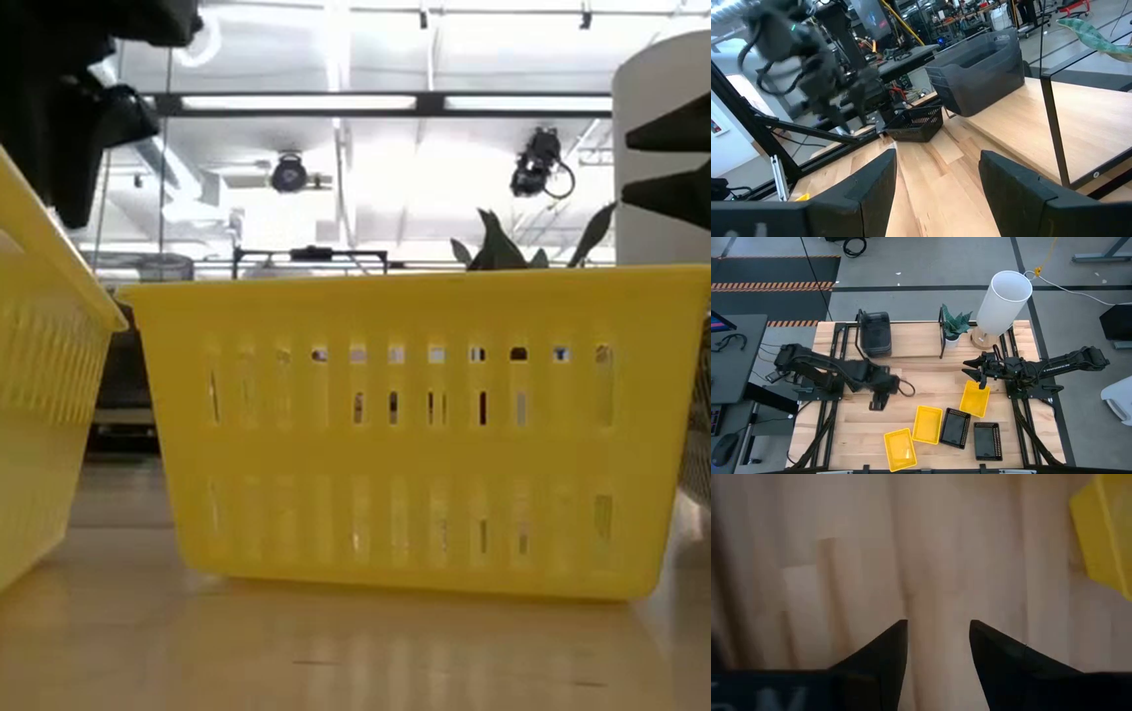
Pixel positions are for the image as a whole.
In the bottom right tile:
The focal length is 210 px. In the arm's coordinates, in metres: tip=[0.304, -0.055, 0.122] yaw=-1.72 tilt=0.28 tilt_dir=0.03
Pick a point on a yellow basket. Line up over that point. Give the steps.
Yellow basket: pixel (1106, 533)
Going straight down, the gripper lands at: (938, 601)
Error right in the picture ≈ 0.152 m
Error up in the picture ≈ 0.067 m
Picture right, in the arm's axes = (cos(yaw), sin(yaw)) = (cos(-1.72), sin(-1.72)) = (-0.149, -0.989)
Picture up, in the arm's axes = (-sin(yaw), cos(yaw)) = (0.989, -0.149)
Move = error right × picture right + error up × picture up = 0.152 × (-0.149, -0.989) + 0.067 × (0.989, -0.149) = (0.044, -0.160) m
Goal = tip + move = (0.304, -0.055) + (0.044, -0.160) = (0.348, -0.215) m
Distance to move = √(0.044² + (-0.160)²) = 0.166 m
Already lined up (within 0.02 m)? 0.166 ≥ 0.02, so no
